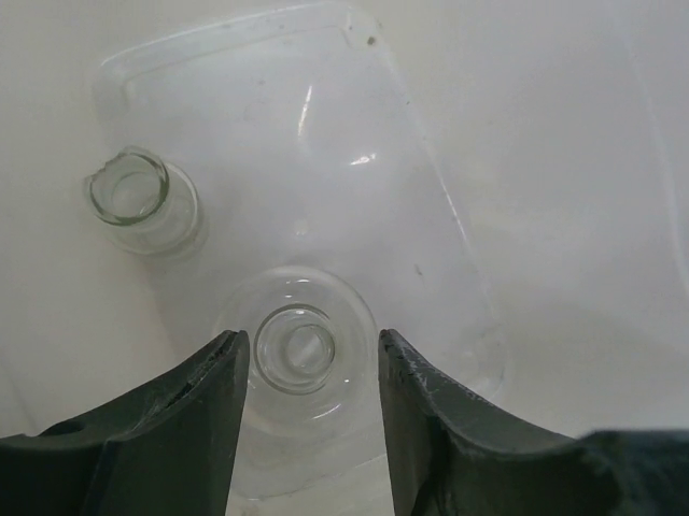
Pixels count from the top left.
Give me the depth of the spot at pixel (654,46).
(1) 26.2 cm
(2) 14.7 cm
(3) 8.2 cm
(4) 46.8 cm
2
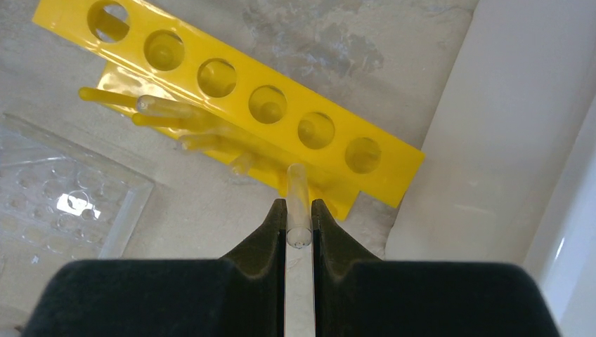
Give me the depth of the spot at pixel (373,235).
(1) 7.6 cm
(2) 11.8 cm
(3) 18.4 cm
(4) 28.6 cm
4
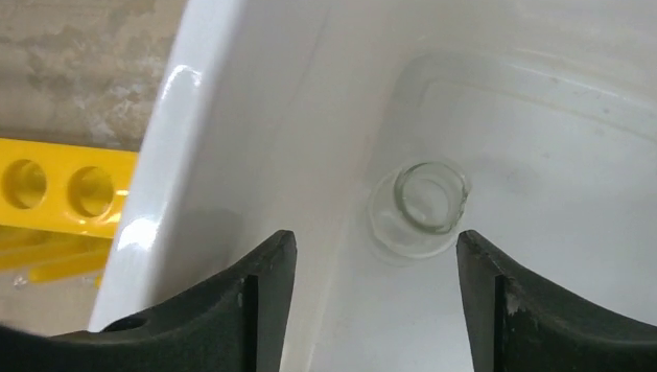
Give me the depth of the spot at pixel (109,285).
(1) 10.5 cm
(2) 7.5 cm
1
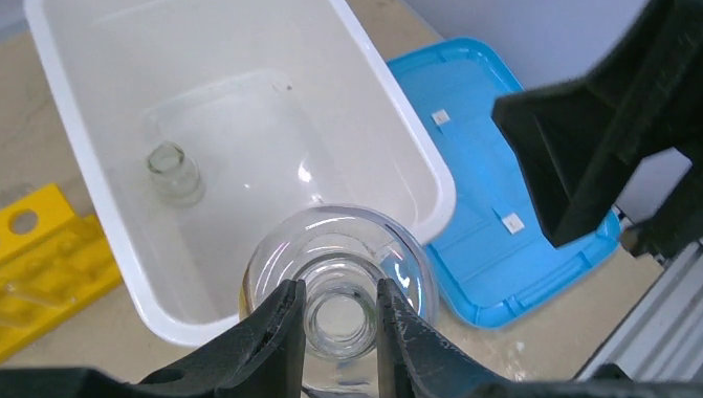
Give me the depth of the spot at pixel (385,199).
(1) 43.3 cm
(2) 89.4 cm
1
